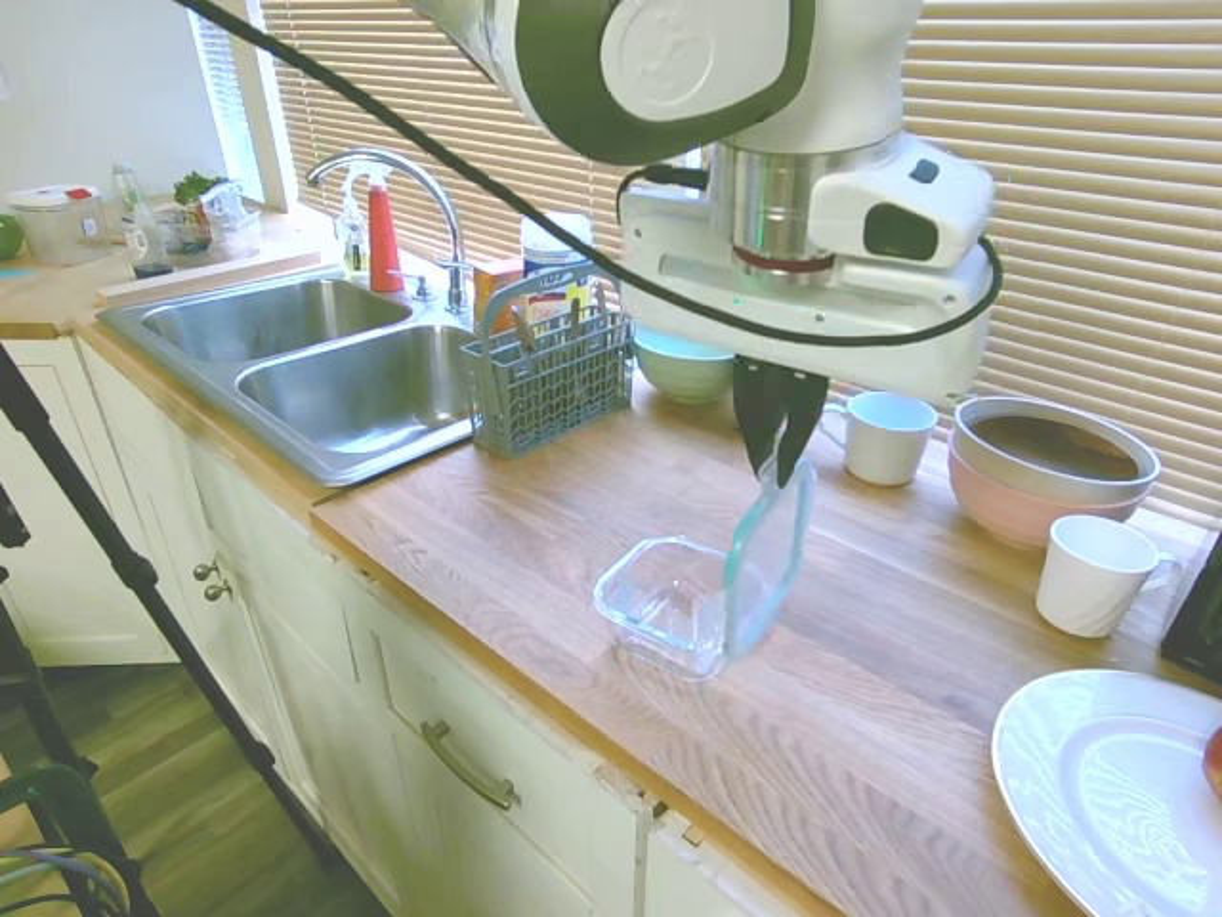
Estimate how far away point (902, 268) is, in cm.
33.8
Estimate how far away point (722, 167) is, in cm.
34.5
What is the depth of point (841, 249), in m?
0.34
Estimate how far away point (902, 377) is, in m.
0.38
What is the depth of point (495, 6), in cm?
28.0
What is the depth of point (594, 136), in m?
0.28
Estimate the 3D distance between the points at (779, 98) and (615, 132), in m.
0.07
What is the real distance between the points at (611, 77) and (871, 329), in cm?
18.5
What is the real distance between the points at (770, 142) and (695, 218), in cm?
7.8
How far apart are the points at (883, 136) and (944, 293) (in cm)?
7.3
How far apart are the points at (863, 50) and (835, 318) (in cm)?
12.4
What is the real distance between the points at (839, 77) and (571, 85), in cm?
11.3
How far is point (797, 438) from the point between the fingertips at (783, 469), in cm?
4.1
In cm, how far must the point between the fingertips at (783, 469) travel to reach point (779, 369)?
8.4
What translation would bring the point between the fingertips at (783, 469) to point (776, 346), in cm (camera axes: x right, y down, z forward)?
-2.2, -6.7, -7.6
